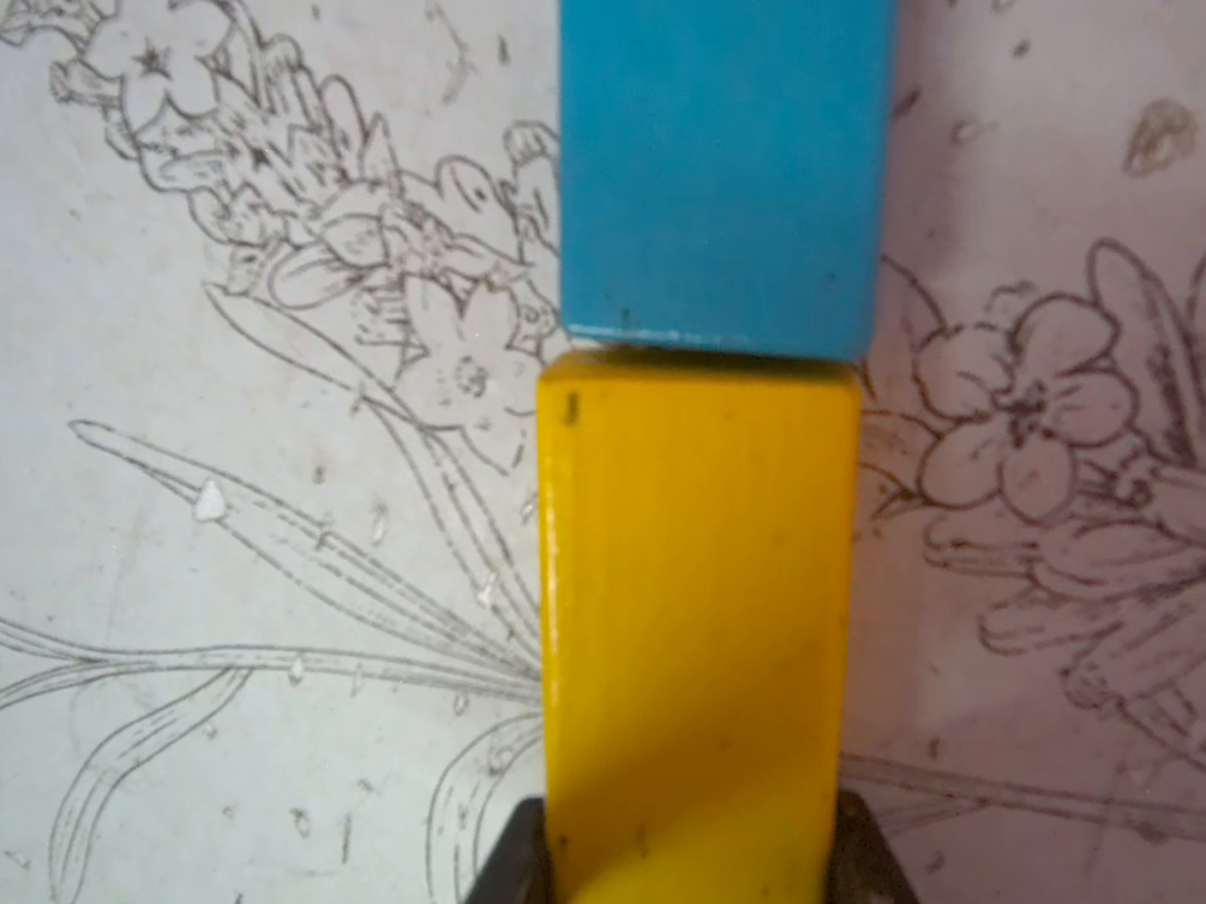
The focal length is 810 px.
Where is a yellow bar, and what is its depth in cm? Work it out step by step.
Pixel: (694, 456)
Edges: (546, 734), (838, 734)
Size in the image = 838 − 546 = 292 px
Physical size ≈ 2.9 cm
Distance = focal length × physical size / size in the image = 810 × 2.9 / 292 = 8.0 cm
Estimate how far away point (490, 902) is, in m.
0.08
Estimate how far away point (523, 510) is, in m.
0.10
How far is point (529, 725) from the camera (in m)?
0.11
